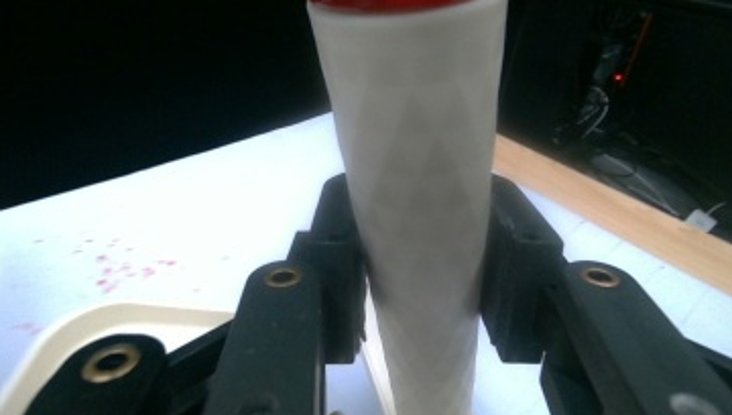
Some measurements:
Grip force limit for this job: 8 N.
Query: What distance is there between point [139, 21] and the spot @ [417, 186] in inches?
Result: The Euclidean distance from point [139, 21] to the spot @ [417, 186] measures 34.8 inches.
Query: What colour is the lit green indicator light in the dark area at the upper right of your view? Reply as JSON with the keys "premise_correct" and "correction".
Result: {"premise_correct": false, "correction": "The indicator light is red, not green."}
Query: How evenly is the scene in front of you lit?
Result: The lighting is uneven, with a very bright work surface and a nearly black background.
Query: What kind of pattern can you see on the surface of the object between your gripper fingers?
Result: It has a faint geometric pattern of triangle or diamond shapes.
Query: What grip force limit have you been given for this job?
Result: The grip force limit for this job is 8 N.
